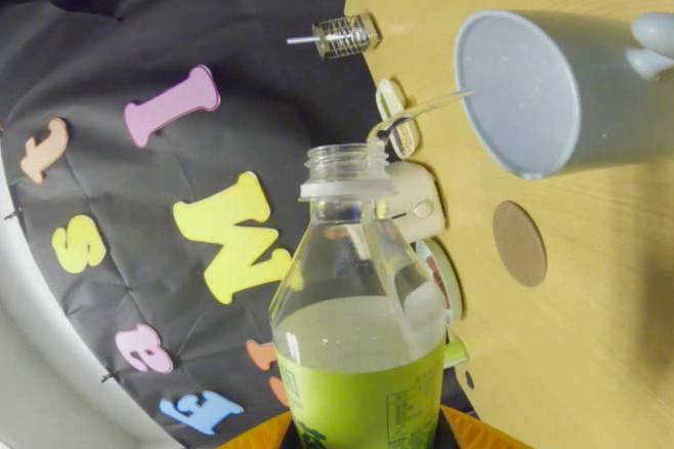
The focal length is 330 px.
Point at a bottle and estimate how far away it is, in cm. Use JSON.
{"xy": [357, 321], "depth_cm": 9.3}
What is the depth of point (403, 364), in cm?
9.3
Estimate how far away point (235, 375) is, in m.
1.08
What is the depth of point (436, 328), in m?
0.10
